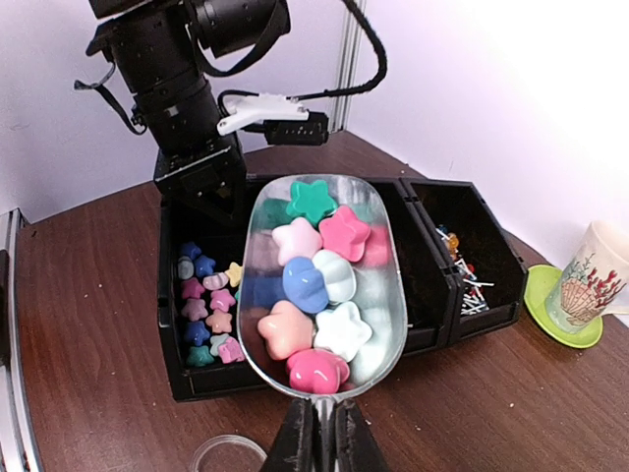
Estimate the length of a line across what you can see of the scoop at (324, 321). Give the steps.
Physical span ≈ 5.8 cm
Endpoints: (238, 311), (406, 331)
Span in the image = sqrt((406 - 238)^2 + (331 - 311)^2) = 169 px
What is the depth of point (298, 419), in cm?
7.7
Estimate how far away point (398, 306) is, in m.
0.117
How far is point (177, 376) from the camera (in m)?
0.199
